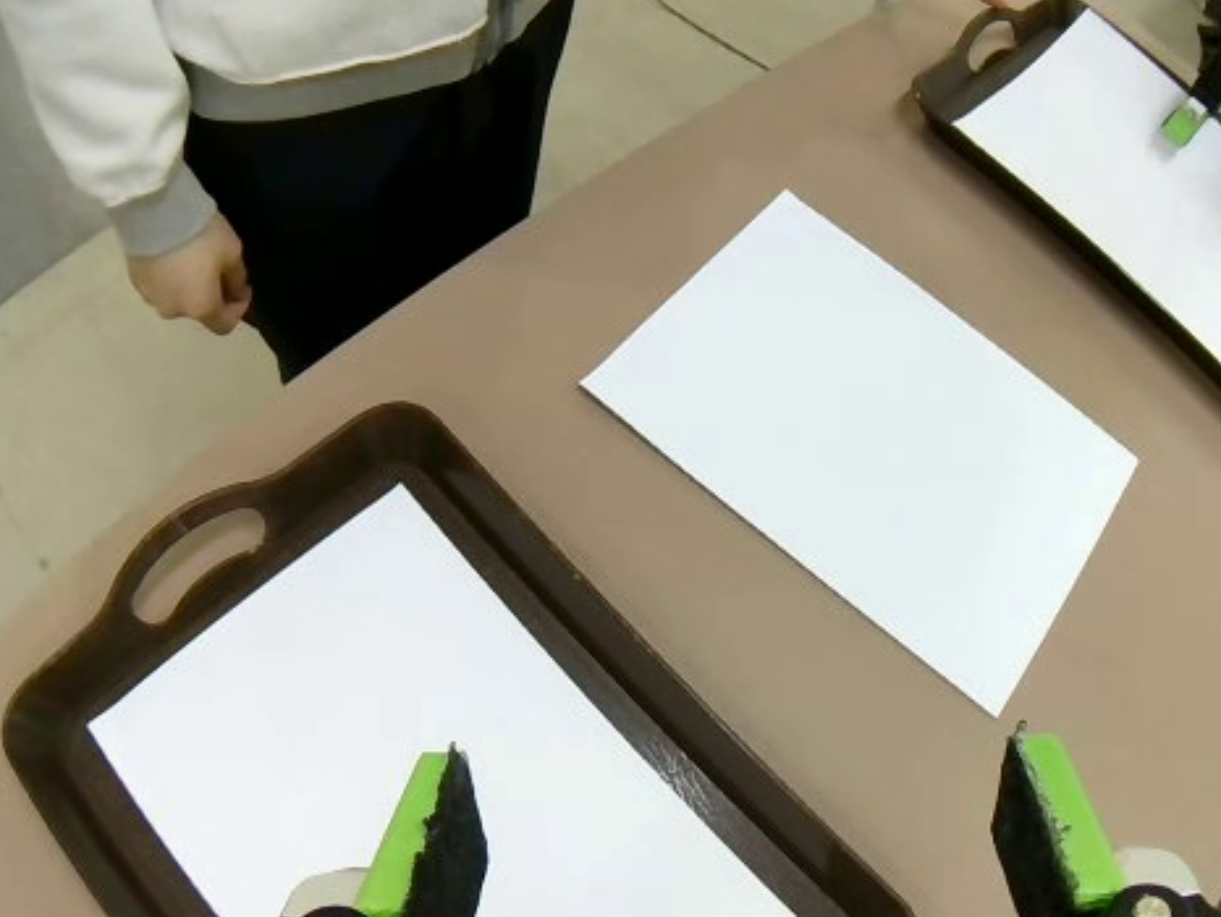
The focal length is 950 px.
Which image half, right or left, should the arm drop a lid in so it is on the other side from the part of the paper at (863, 428)?
left
Splitting the image down the middle and listing items per half, on which half's list, right or left, does the paper at (863, 428) appear?
right
